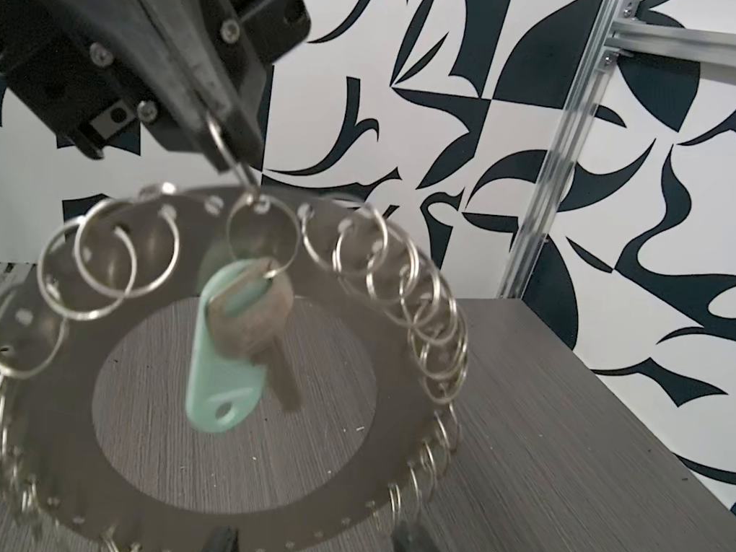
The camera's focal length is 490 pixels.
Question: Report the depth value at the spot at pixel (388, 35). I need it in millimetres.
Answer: 653 millimetres.

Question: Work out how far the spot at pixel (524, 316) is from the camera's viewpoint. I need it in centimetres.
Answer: 81.3 centimetres.

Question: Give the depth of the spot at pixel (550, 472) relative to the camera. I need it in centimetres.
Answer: 53.5 centimetres.

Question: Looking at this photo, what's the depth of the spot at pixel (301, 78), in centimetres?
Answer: 64.1 centimetres.

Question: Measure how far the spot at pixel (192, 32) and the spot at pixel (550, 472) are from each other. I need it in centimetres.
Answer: 54.3 centimetres.

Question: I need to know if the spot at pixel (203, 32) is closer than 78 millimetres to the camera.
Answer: Nope.

